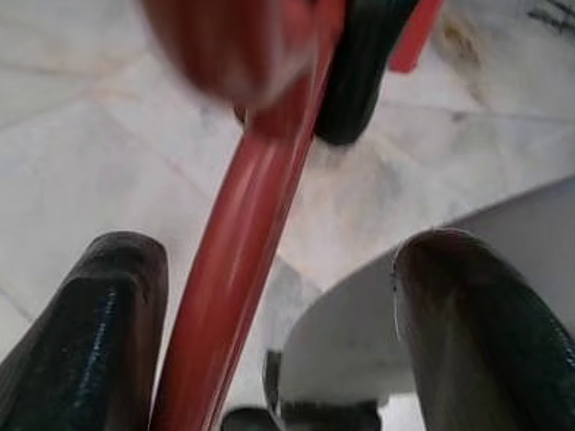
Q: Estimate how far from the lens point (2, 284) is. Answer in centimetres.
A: It's roughly 79.7 centimetres from the lens.
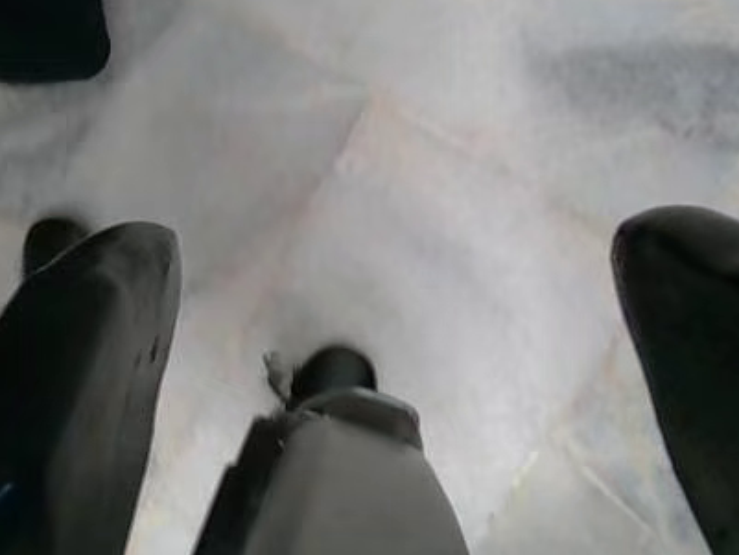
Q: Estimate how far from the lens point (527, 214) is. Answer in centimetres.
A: It's roughly 60.9 centimetres from the lens.
